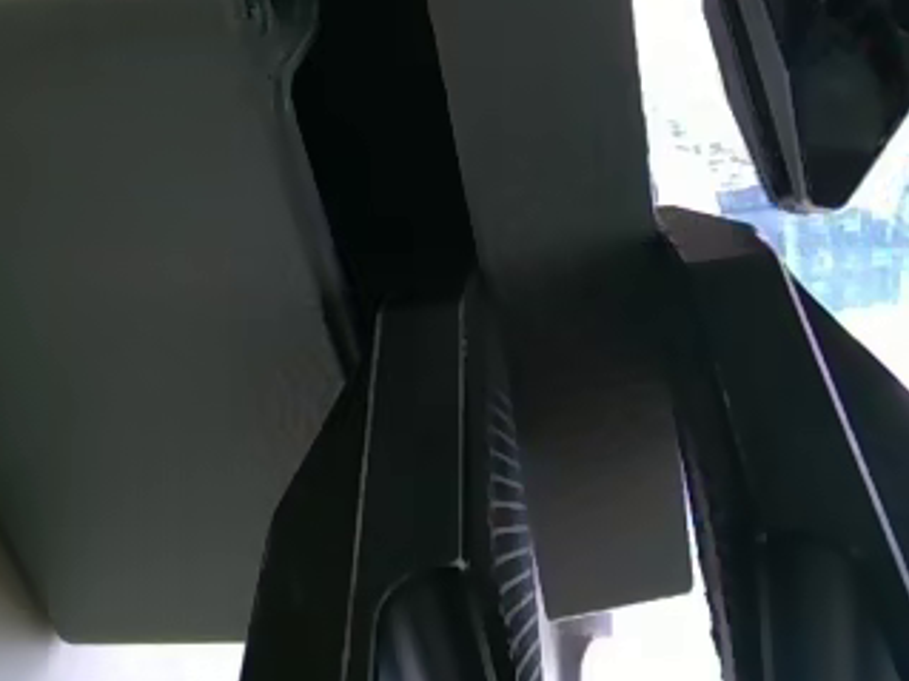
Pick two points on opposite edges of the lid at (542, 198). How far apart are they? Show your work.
Real span ≈ 1.4 cm
Edges: (472, 210), (649, 182)
Span in the image = √((649 − 472)² + (210 − 182)²) = 179 px
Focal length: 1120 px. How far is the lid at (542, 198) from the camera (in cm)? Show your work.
Distance from the camera = focal length × real span / span in the image = 1120 × 1.4 / 179 = 8.8 cm
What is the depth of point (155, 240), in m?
0.089
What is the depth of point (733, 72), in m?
0.141
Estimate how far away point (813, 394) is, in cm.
7.0
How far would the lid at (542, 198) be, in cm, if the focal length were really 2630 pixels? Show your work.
Distance from the camera = focal length × real span / span in the image = 2630 × 1.4 / 179 = 20.6 cm
